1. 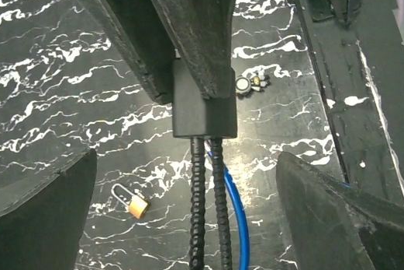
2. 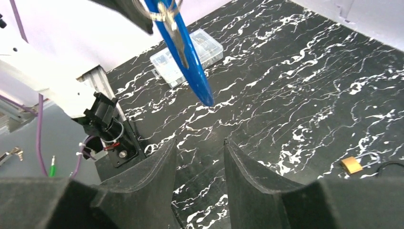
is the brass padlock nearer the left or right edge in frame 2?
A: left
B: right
B
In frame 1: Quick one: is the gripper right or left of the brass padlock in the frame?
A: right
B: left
A
